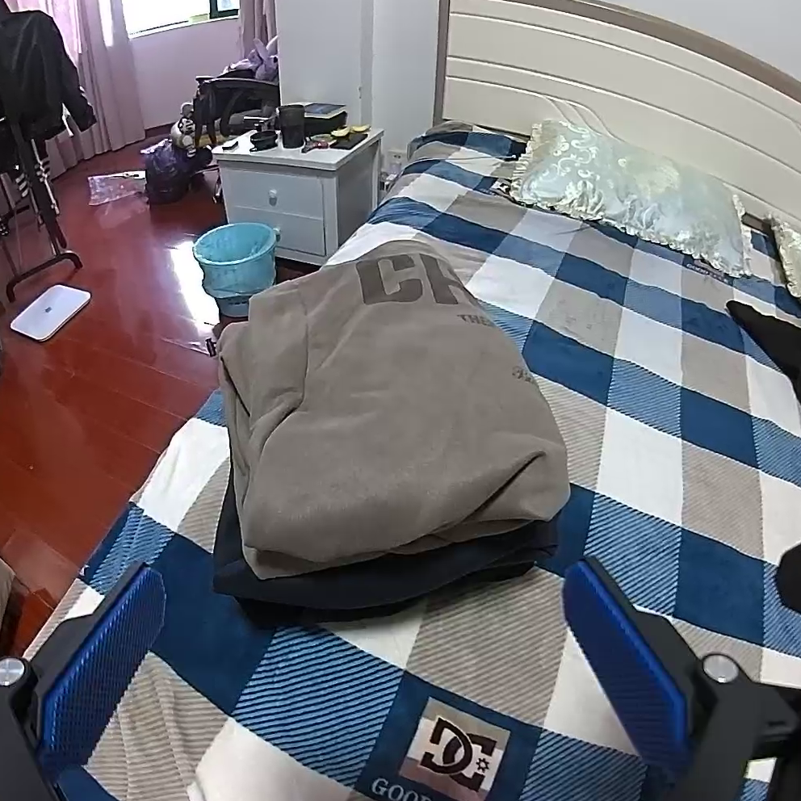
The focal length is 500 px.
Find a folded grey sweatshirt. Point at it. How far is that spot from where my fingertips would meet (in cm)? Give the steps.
Where the fingertips would meet: pixel (362, 560), depth ~ 13.1 cm
Folded grey sweatshirt: pixel (382, 414), depth ~ 35.8 cm
Forward = object depth - fingertip depth = 35.8 - 13.1 = 22.7 cm
Right of the fingertips ~ 1.4 cm
Down from the fingertips ~ -4.7 cm
Distance = sqrt(forward**2 + right**2 + down**2) = sqrt(22.7**2 + 1.4**2 + (-4.7)**2) = 23.2 cm
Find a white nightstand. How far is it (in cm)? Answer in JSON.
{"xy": [297, 186], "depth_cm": 147.6}
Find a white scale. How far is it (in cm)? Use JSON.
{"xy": [50, 312], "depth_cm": 166.2}
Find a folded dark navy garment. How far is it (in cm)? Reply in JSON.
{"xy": [373, 583], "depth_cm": 38.7}
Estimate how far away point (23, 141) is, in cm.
141.4
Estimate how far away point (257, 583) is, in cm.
37.6
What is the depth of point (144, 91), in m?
2.883
